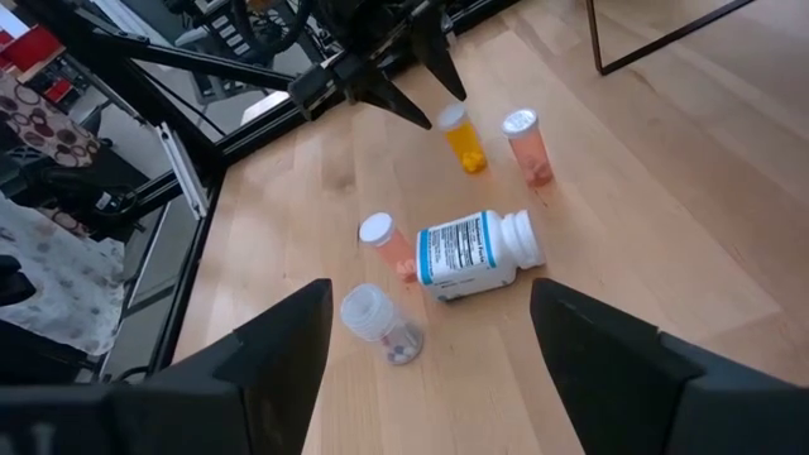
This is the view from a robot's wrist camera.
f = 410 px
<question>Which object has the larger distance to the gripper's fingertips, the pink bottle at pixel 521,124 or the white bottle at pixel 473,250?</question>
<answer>the pink bottle</answer>
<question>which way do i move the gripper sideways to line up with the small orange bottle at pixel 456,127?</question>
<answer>right</answer>
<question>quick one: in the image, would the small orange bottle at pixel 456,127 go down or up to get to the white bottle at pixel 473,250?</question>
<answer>down</answer>
